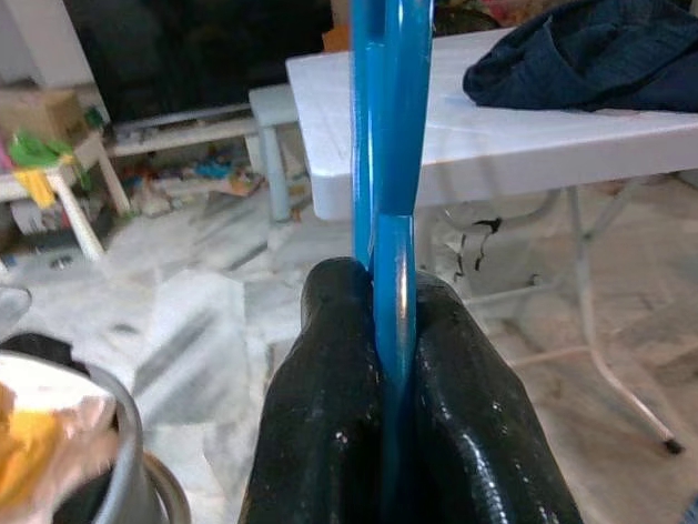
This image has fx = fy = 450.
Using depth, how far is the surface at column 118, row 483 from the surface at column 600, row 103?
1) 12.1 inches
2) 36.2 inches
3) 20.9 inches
3
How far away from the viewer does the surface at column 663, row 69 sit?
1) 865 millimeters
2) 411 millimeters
2
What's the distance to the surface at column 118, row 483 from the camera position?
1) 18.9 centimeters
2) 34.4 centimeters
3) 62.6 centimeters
2
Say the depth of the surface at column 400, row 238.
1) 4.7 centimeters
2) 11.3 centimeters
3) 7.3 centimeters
3
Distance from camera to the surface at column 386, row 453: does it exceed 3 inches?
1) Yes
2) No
2
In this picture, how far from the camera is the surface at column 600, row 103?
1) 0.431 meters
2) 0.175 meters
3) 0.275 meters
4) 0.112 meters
1
